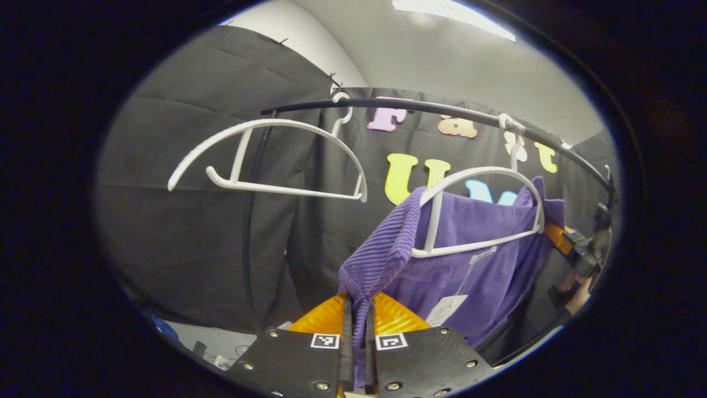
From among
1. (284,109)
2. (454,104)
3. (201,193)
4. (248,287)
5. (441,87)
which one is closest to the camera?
(284,109)

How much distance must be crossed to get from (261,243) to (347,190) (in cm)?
60.1

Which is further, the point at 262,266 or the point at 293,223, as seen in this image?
the point at 293,223

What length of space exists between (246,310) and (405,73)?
3466mm

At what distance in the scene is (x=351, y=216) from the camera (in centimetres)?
90.5

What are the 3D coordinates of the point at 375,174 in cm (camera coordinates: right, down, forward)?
(12.4, -17.1, 96.3)

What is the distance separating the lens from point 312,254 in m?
0.927

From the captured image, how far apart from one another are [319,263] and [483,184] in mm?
964

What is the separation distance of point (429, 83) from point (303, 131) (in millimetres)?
2299

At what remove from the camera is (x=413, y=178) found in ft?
2.915

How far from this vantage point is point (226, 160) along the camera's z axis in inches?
26.29

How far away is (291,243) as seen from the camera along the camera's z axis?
1.009 m

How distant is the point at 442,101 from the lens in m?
0.905

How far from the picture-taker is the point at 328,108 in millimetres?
1145

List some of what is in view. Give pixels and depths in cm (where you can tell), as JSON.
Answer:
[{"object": "purple sweater", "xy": [471, 221], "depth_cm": 15.8}, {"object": "white tag", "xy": [444, 309]}]

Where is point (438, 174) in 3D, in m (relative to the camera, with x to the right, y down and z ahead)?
(0.440, -0.155, 0.827)

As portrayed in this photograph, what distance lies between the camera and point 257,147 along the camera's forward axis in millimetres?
811

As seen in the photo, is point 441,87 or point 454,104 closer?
point 454,104
